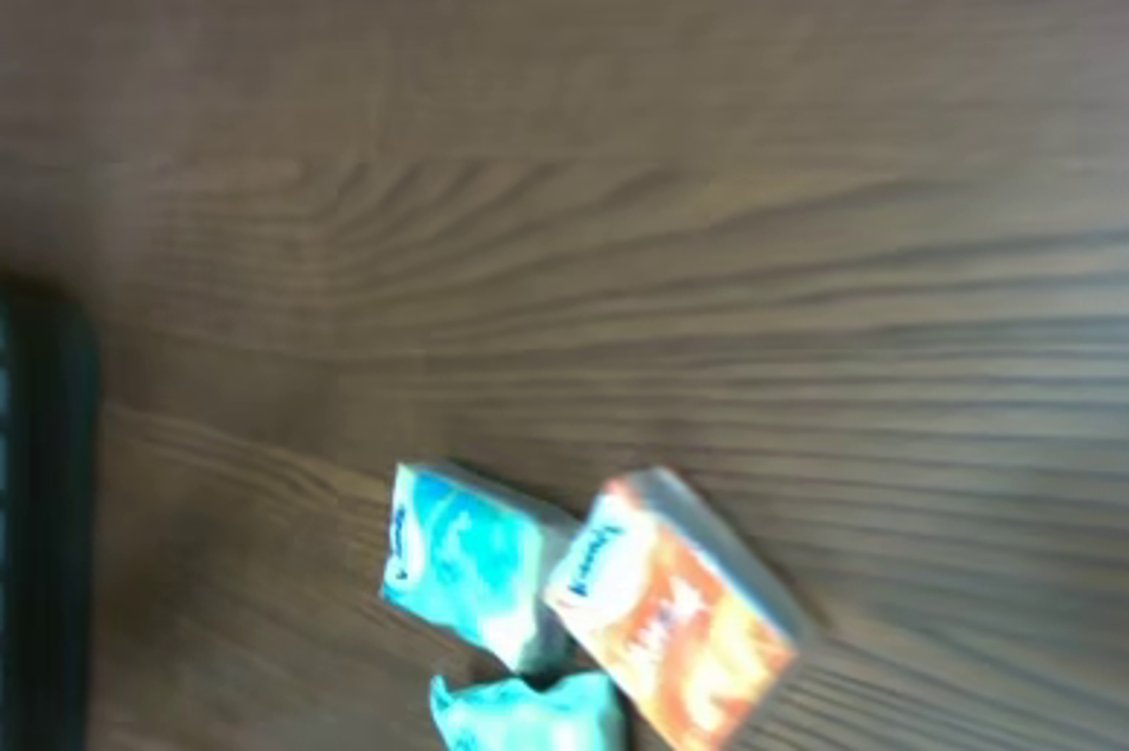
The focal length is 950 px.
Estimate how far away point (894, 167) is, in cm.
26.0
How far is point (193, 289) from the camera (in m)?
0.434
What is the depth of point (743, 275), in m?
0.286
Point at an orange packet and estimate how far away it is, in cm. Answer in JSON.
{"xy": [661, 592], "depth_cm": 27.5}
